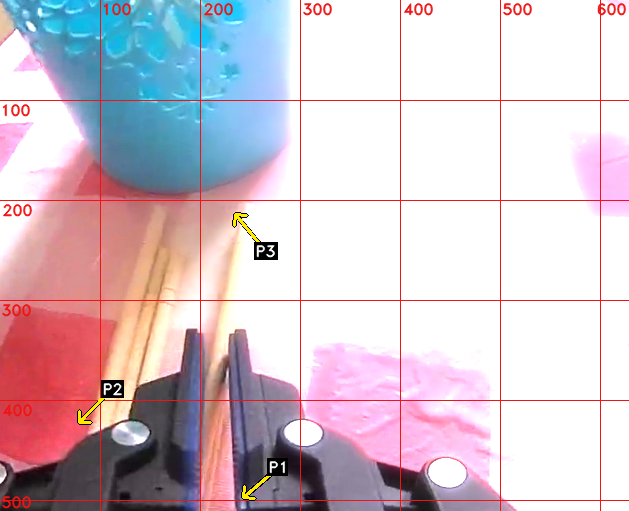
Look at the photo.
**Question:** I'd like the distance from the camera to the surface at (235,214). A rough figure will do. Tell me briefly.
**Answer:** About 17 centimeters from the camera.

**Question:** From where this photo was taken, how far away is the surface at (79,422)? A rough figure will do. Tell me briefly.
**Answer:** 12 centimeters.

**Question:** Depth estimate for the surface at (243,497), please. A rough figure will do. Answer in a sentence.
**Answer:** The depth is 7 centimeters.

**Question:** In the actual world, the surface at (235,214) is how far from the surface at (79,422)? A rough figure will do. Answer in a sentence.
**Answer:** I get 9 centimeters.

